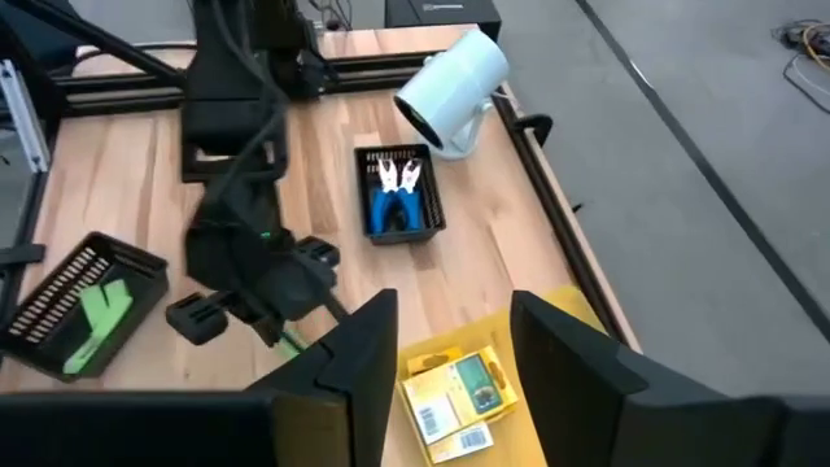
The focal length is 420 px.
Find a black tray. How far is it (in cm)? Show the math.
Position in the image: (44, 331)
Edges: (47, 278), (124, 339)
Span in the image = √((124 - 47)² + (339 - 278)²) = 98 px
Real span ≈ 11.4 cm
Depth = focal length · real span / span in the image = 420 · 11.4 / 98 = 48.9 cm
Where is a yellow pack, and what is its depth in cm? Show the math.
Position in the image: (462, 393)
Edges: (413, 414), (504, 377)
Span in the image = √((504 - 413)² + (414 - 377)²) = 98 px
Real span ≈ 11.3 cm
Depth = focal length · real span / span in the image = 420 · 11.3 / 98 = 48.4 cm
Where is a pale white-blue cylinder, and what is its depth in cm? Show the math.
Position in the image: (459, 77)
Edges: (420, 119), (495, 44)
Span in the image = √((495 - 420)² + (119 - 44)²) = 106 px
Real span ≈ 15.5 cm
Depth = focal length · real span / span in the image = 420 · 15.5 / 106 = 61.4 cm
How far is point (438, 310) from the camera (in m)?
0.561
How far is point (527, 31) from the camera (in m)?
2.381
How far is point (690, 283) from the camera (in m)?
1.626
